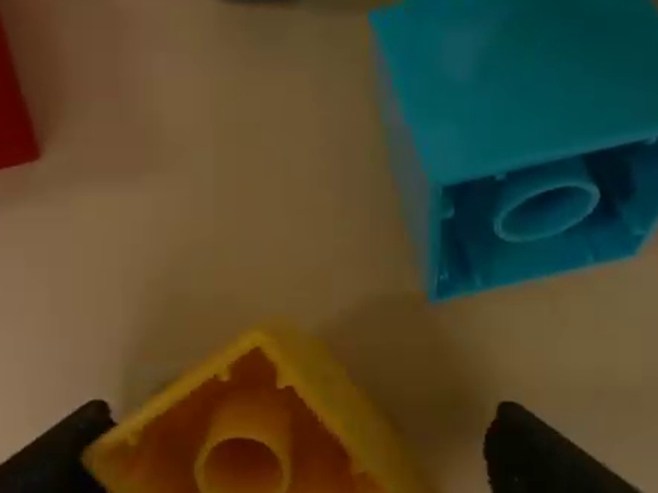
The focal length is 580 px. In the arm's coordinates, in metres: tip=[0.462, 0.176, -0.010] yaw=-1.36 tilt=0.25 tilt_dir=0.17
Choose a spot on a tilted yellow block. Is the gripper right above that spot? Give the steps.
Tilted yellow block: pixel (323, 450)
Going straight down, the gripper lands at: (300, 435)
Offset right in the image ≈ 0.003 m
Offset up in the image ≈ 0.003 m
Image right, in the arm's axes = (cos(yaw), sin(yaw)) = (cos(-1.36), sin(-1.36)) = (0.209, -0.978)
Image up, in the arm's axes = (-sin(yaw), cos(yaw)) = (0.978, 0.209)
Move = offset right × image right + offset up × image up = 0.003 × (0.209, -0.978) + 0.003 × (0.978, 0.209) = (0.004, -0.002) m
New position = tip + move = (0.462, 0.176) + (0.004, -0.002) = (0.466, 0.174) m
Length of the move = √(0.004² + (-0.002)²) = 0.004 m
Lined up (within 0.02 m)? 0.004 < 0.02, so yes
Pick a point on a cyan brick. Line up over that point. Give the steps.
Cyan brick: pixel (539, 72)
Going straight down, the gripper lands at: (300, 435)
Offset right in the image ≈ 0.027 m
Offset up in the image ≈ 0.057 m
Image right, in the arm's axes = (cos(yaw), sin(yaw)) = (cos(-1.36), sin(-1.36)) = (0.209, -0.978)
Image up, in the arm's axes = (-sin(yaw), cos(yaw)) = (0.978, 0.209)
Move = offset right × image right + offset up × image up = 0.027 × (0.209, -0.978) + 0.057 × (0.978, 0.209) = (0.061, -0.014) m
New position = tip + move = (0.462, 0.176) + (0.061, -0.014) = (0.523, 0.162) m
Length of the move = √(0.061² + (-0.014)²) = 0.063 m
Lined up already (within 0.02 m)? 0.063 ≥ 0.02, so no
